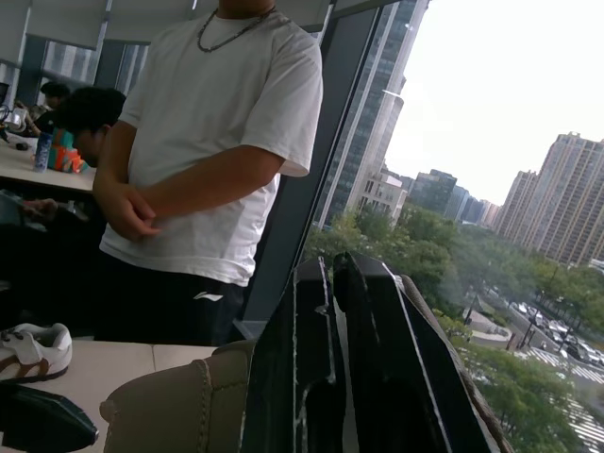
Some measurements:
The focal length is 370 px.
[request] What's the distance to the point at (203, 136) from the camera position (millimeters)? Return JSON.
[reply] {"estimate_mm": 778}
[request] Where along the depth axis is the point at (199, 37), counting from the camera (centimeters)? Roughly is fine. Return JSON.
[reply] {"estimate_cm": 82}
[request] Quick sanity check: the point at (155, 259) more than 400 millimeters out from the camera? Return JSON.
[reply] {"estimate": true}
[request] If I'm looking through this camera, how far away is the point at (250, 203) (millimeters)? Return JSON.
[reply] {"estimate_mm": 827}
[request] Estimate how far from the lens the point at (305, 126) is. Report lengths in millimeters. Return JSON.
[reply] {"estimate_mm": 765}
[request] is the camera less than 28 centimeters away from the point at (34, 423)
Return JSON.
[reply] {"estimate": true}
